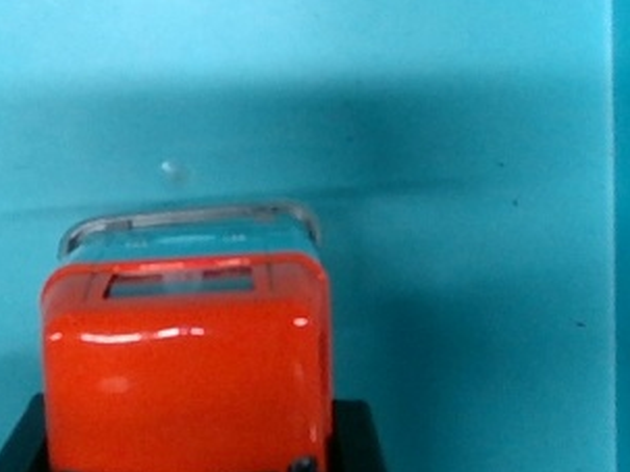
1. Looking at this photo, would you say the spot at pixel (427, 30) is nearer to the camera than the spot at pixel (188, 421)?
No
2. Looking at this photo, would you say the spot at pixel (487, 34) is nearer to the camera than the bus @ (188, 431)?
No
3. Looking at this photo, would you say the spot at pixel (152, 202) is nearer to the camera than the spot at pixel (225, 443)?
No
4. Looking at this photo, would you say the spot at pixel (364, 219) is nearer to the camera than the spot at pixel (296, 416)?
No
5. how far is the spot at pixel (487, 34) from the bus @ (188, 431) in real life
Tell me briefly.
Somewhere around 12.3 cm.
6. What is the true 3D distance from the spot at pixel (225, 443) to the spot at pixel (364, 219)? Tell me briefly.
9.3 cm or so.
